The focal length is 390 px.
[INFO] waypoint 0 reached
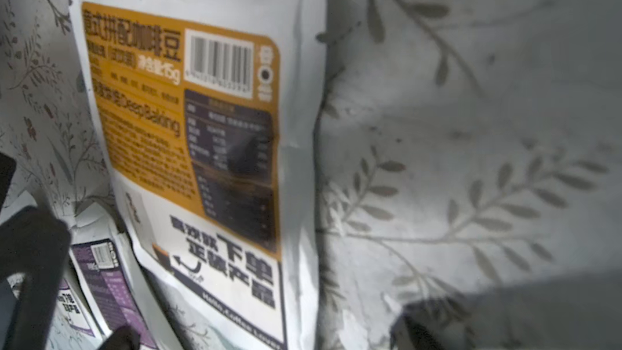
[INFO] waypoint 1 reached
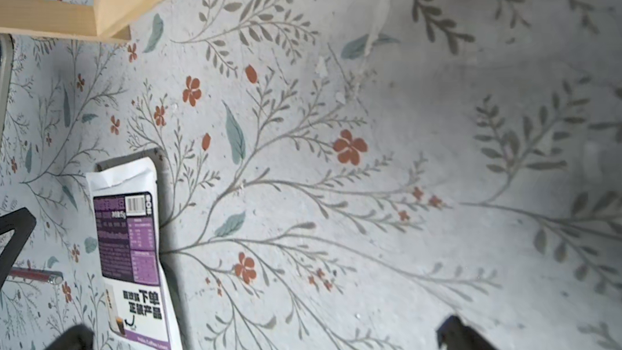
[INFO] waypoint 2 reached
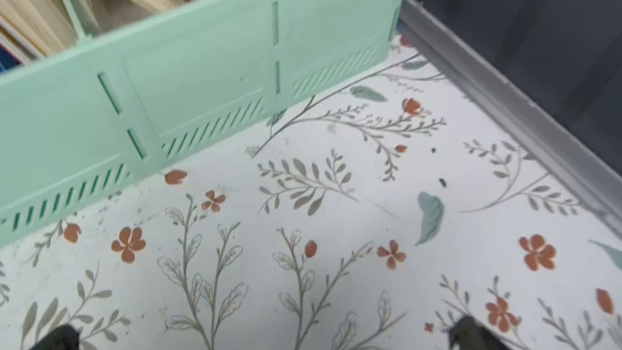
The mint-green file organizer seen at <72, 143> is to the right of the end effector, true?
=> No.
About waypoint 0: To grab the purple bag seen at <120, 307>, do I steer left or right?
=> Left.
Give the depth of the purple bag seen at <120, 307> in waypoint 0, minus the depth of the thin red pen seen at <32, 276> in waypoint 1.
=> -20.5 cm.
